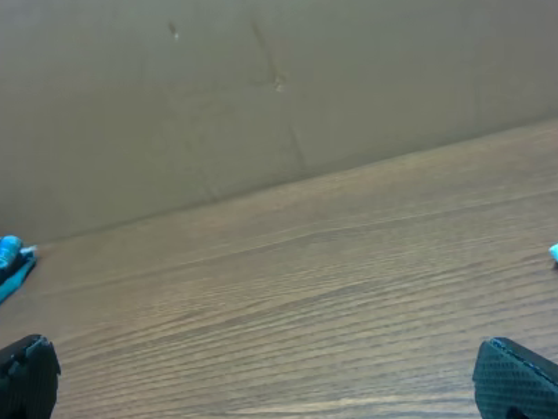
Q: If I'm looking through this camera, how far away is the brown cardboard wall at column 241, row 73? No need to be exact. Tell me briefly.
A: Estimated at 592mm.
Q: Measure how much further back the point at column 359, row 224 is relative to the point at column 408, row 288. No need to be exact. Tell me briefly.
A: By about 115mm.
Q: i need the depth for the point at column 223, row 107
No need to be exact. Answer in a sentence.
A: It's 617mm away.
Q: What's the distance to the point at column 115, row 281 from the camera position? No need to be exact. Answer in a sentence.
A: I'd say 562mm.
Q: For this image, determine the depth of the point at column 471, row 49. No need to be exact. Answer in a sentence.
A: The depth is 556mm.
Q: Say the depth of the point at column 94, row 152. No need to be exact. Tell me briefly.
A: Approximately 665mm.
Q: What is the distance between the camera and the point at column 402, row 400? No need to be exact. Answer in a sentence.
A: It's 298mm away.
